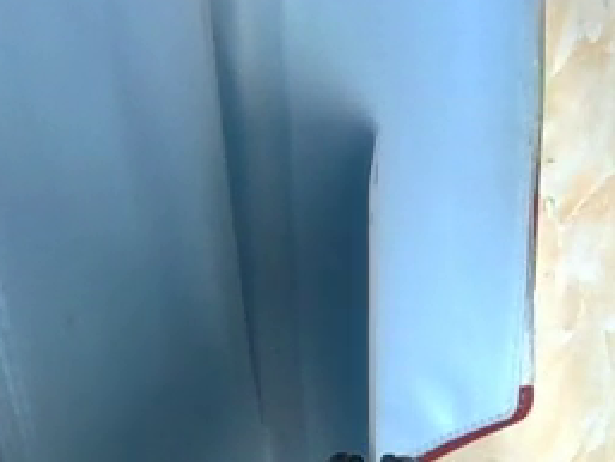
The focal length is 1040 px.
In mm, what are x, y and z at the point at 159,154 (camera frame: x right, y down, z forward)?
(-18, -9, 134)

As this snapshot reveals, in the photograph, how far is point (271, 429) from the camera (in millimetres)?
157

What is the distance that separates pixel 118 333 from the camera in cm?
12.8

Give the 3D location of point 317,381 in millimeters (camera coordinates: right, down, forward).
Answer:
(2, 24, 162)

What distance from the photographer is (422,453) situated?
188mm

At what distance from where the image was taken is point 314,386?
0.162 m

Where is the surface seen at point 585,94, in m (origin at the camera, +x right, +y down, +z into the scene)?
(0.062, -0.030, 0.230)

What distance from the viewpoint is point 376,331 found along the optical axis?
171 mm

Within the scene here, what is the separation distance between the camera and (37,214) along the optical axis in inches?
4.66

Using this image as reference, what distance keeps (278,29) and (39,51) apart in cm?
4.3

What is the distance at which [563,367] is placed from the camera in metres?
0.240

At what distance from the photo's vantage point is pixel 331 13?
0.517ft

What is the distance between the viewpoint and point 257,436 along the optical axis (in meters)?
0.154
